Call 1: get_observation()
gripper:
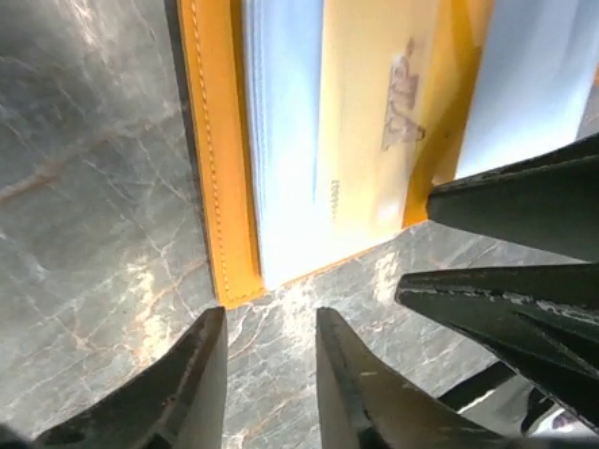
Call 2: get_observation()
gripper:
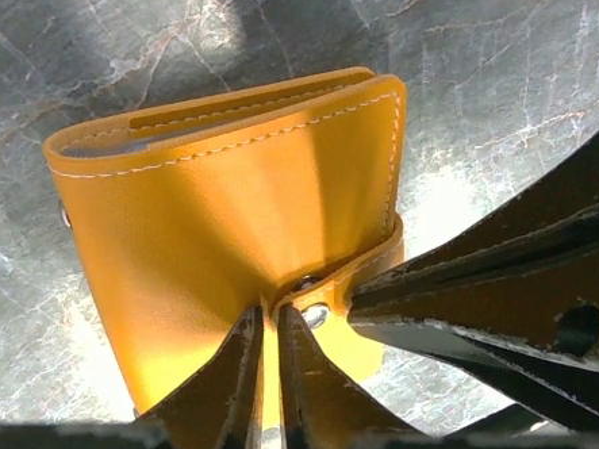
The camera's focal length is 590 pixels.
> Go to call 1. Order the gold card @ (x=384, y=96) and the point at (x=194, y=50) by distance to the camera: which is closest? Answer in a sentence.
Between the gold card @ (x=384, y=96) and the point at (x=194, y=50), the lens is nearest to the point at (x=194, y=50).
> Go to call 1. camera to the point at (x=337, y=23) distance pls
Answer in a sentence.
By my estimate, the point at (x=337, y=23) is 14.1 centimetres from the camera.
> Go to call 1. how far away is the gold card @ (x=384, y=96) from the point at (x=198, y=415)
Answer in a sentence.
The direct distance between the point at (x=198, y=415) and the gold card @ (x=384, y=96) works out to 10.6 centimetres.
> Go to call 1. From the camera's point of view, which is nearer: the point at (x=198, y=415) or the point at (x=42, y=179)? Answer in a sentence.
Comparing the point at (x=198, y=415) and the point at (x=42, y=179), the smaller distance from the camera belongs to the point at (x=198, y=415).
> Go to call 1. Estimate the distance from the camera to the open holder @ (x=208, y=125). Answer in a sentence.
The camera is separated from the open holder @ (x=208, y=125) by 14.3 centimetres.
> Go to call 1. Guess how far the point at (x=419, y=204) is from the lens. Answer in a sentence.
Relative to the camera, the point at (x=419, y=204) sits at a depth of 19.8 centimetres.
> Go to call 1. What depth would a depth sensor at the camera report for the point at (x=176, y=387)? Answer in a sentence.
The camera depth at the point at (x=176, y=387) is 9.2 centimetres.
